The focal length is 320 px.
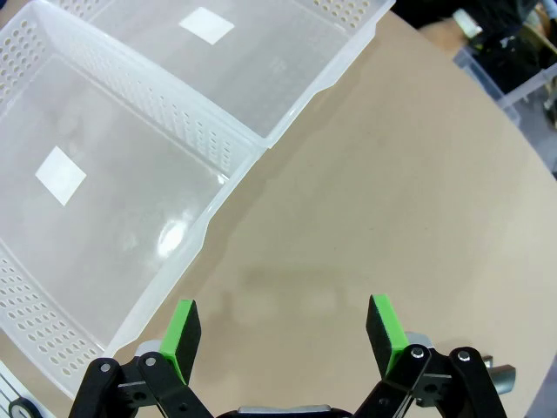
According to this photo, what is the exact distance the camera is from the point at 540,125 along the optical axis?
1339 mm

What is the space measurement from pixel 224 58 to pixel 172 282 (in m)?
0.22

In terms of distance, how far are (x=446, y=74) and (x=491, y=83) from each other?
151.8 centimetres

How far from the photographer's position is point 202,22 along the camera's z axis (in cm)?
28.1

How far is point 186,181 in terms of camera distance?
257 mm

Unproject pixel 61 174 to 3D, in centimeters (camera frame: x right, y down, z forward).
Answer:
(-19.9, -3.7, 23.9)

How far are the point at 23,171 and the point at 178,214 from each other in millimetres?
171

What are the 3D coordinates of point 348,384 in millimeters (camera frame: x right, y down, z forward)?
(63, 155, 255)

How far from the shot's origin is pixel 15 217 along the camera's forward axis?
226 mm

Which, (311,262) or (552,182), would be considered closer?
(311,262)

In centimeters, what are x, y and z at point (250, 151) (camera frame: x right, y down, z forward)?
(-1.8, -4.0, 19.7)

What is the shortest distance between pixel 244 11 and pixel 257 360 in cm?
34.4

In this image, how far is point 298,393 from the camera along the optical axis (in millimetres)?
248

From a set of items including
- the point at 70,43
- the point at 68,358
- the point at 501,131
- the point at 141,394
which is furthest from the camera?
the point at 501,131

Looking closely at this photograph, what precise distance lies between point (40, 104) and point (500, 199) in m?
0.52

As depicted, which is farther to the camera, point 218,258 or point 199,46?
point 199,46

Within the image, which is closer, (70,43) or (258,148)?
(258,148)

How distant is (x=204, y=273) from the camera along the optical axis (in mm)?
251

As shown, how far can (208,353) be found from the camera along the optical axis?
0.794 ft

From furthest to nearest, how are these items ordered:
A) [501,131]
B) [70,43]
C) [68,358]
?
[501,131] → [70,43] → [68,358]

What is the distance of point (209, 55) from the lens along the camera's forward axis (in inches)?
10.90

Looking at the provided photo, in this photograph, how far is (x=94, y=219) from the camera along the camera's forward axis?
0.24 meters

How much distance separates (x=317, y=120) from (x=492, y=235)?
0.23m
